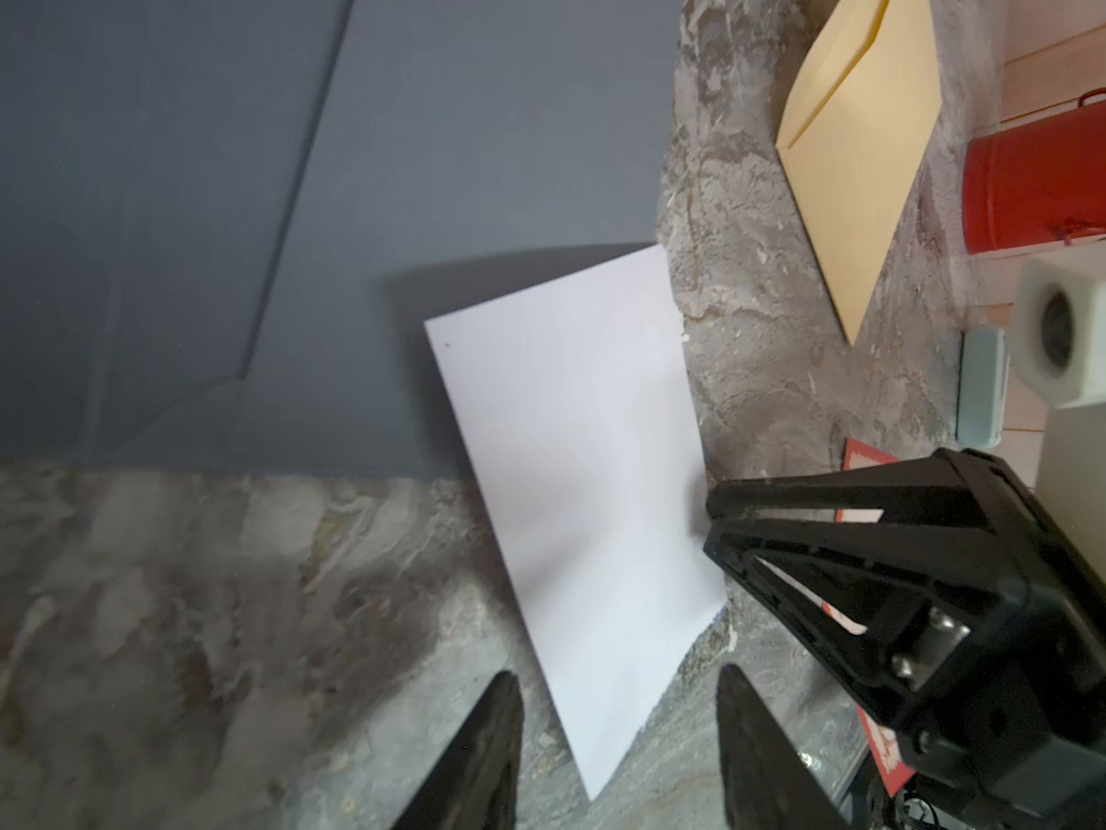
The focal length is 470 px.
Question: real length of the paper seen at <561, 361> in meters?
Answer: 0.130 m

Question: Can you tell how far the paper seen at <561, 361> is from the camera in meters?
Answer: 0.120 m

